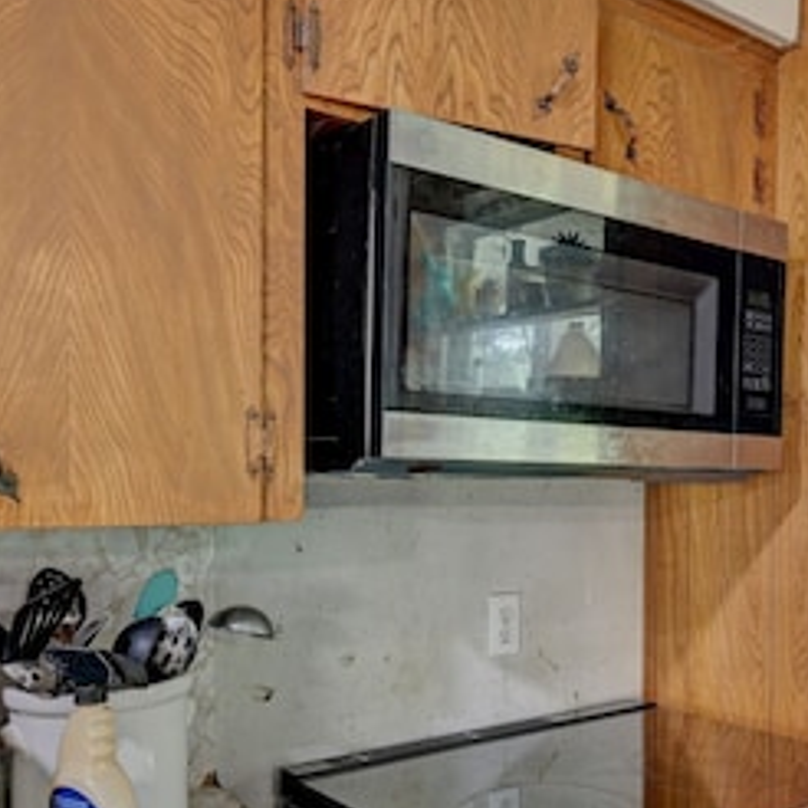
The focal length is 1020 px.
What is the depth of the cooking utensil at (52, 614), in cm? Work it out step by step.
Edge pixels: (60, 569), (11, 661)
True size: about 13.2 cm
Size in the image = sqrt((60 - 11)^2 + (661 - 569)^2) = 104 px
Distance = focal length * true size / size in the image = 1020 * 13.2 / 104 = 129.5 cm
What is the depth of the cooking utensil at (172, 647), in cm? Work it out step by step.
Edge pixels: (178, 605), (162, 681)
True size: about 9.8 cm
Size in the image = sqrt((178 - 162)^2 + (681 - 605)^2) = 78 px
Distance = focal length * true size / size in the image = 1020 * 9.8 / 78 = 128.2 cm
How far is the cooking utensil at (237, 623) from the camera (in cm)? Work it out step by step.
Edge pixels: (208, 619), (277, 634)
True size: about 10.1 cm
Size in the image = sqrt((277 - 208)^2 + (634 - 619)^2) = 71 px
Distance = focal length * true size / size in the image = 1020 * 10.1 / 71 = 145.1 cm
